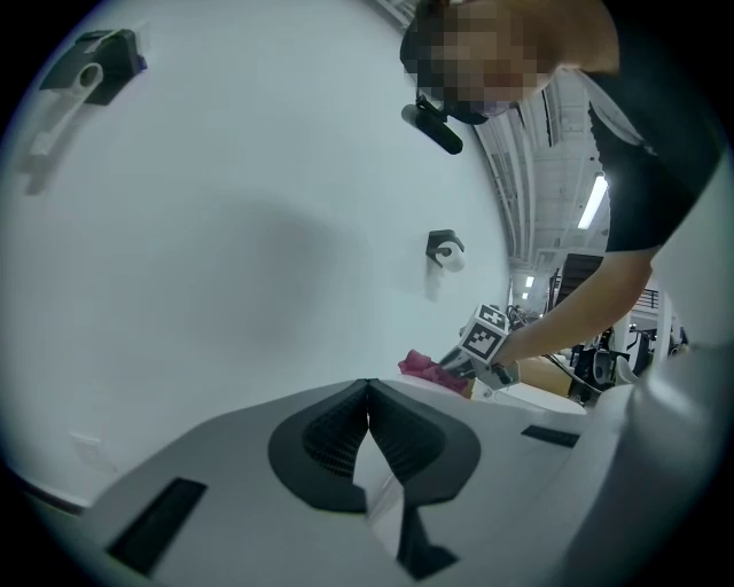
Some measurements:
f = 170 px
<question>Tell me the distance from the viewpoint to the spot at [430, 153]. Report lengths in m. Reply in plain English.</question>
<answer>Estimated at 0.626 meters.</answer>
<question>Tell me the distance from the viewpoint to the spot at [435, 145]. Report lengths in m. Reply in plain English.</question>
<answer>Estimated at 0.656 meters.</answer>
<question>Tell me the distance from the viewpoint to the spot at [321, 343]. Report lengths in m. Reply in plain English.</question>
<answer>Estimated at 0.379 meters.</answer>
